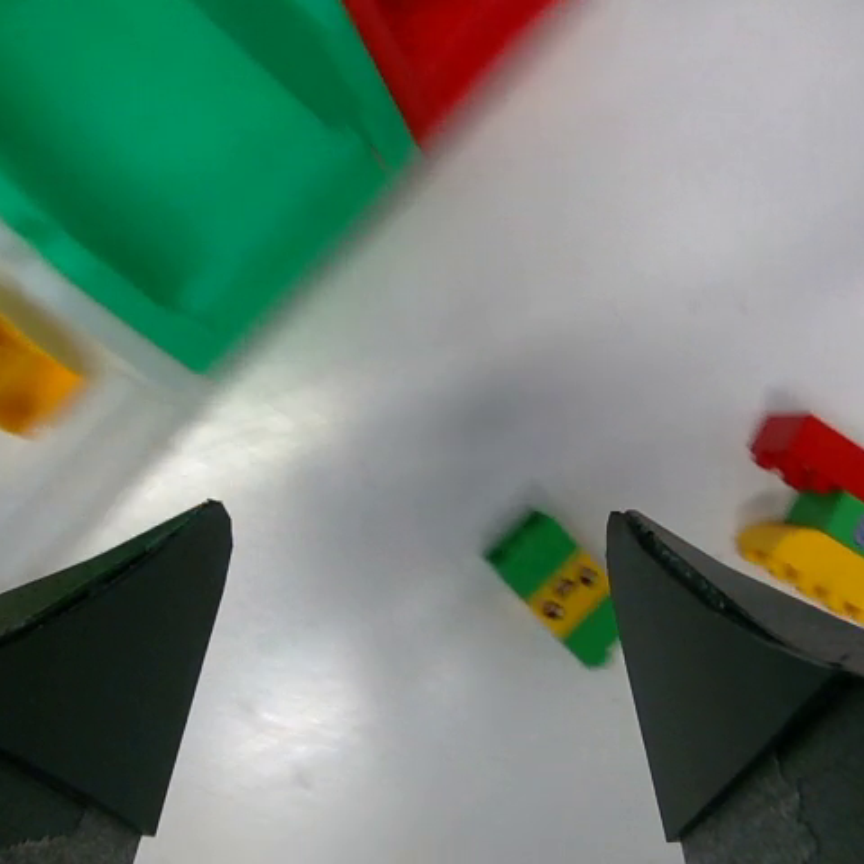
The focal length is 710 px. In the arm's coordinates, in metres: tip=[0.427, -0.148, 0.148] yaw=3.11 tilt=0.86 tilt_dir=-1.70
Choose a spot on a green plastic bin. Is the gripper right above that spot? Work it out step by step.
Green plastic bin: pixel (180, 148)
Spot straight below the gripper: (394, 469)
Error right in the picture ≈ -0.083 m
Error up in the picture ≈ 0.124 m
Picture right, in the arm's axes = (cos(yaw), sin(yaw)) = (cos(3.11), sin(3.11)) = (-1.000, 0.032)
Picture up, in the arm's axes = (-sin(yaw), cos(yaw)) = (-0.032, -1.000)
Move = error right × picture right + error up × picture up = -0.083 × (-1.000, 0.032) + 0.124 × (-0.032, -1.000) = (0.079, -0.127) m
Goal = tip + move = (0.427, -0.148) + (0.079, -0.127) = (0.506, -0.275) m
Distance to move = √(0.079² + (-0.127)²) = 0.150 m
Lined up (within 0.02 m)? 0.150 ≥ 0.02, so no
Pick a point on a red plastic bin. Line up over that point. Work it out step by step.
Red plastic bin: pixel (432, 45)
Spot straight below the gripper: (394, 469)
Error right in the picture ≈ 0.011 m
Error up in the picture ≈ 0.153 m
Picture right, in the arm's axes = (cos(yaw), sin(yaw)) = (cos(3.11), sin(3.11)) = (-1.000, 0.032)
Picture up, in the arm's axes = (-sin(yaw), cos(yaw)) = (-0.032, -1.000)
Move = error right × picture right + error up × picture up = 0.011 × (-1.000, 0.032) + 0.153 × (-0.032, -1.000) = (-0.016, -0.153) m
Goal = tip + move = (0.427, -0.148) + (-0.016, -0.153) = (0.411, -0.301) m
Distance to move = √((-0.016)² + (-0.153)²) = 0.154 m
Lined up to begin with (within 0.02 m)? 0.154 ≥ 0.02, so no
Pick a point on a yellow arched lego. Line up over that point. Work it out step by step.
Yellow arched lego: pixel (809, 558)
Spot straight below the gripper: (394, 469)
Error right in the picture ≈ 0.165 m
Error up in the picture ≈ -0.034 m
Picture right, in the arm's axes = (cos(yaw), sin(yaw)) = (cos(3.11), sin(3.11)) = (-1.000, 0.032)
Picture up, in the arm's axes = (-sin(yaw), cos(yaw)) = (-0.032, -1.000)
Move = error right × picture right + error up × picture up = 0.165 × (-1.000, 0.032) + (-0.034) × (-0.032, -1.000) = (-0.164, 0.039) m
Goal = tip + move = (0.427, -0.148) + (-0.164, 0.039) = (0.263, -0.109) m
Distance to move = √((-0.164)² + 0.039²) = 0.169 m
Lined up to begin with (within 0.02 m)? 0.169 ≥ 0.02, so no
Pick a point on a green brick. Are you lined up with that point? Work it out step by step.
Green brick: pixel (836, 513)
Spot straight below the gripper: (394, 469)
Error right in the picture ≈ 0.176 m
Error up in the picture ≈ -0.015 m
Picture right, in the arm's axes = (cos(yaw), sin(yaw)) = (cos(3.11), sin(3.11)) = (-1.000, 0.032)
Picture up, in the arm's axes = (-sin(yaw), cos(yaw)) = (-0.032, -1.000)
Move = error right × picture right + error up × picture up = 0.176 × (-1.000, 0.032) + (-0.015) × (-0.032, -1.000) = (-0.176, 0.021) m
Goal = tip + move = (0.427, -0.148) + (-0.176, 0.021) = (0.251, -0.127) m
Distance to move = √((-0.176)² + 0.021²) = 0.177 m
Lined up (within 0.02 m)? 0.177 ≥ 0.02, so no
